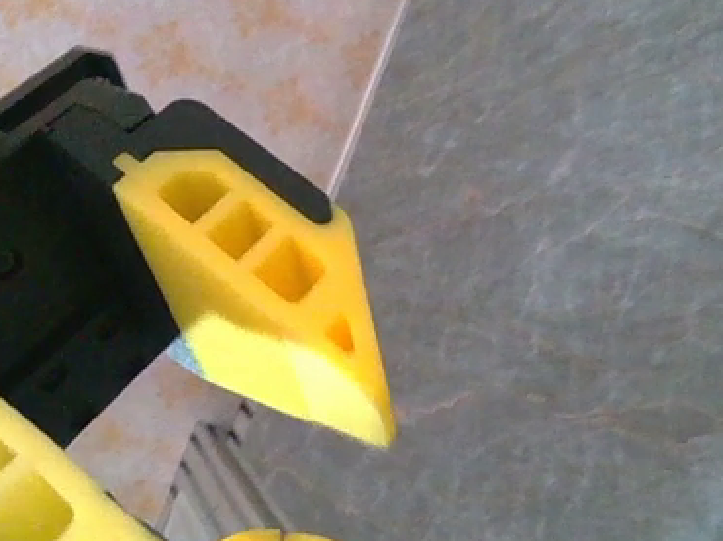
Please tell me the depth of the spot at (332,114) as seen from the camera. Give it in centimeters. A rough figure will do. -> about 75 centimeters
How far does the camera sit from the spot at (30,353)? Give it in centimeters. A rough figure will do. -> about 16 centimeters
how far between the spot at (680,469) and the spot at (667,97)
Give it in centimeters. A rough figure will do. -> about 18 centimeters
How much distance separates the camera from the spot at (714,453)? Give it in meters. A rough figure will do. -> about 0.33 meters
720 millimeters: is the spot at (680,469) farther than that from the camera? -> no
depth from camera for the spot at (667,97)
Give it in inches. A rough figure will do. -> about 16 inches
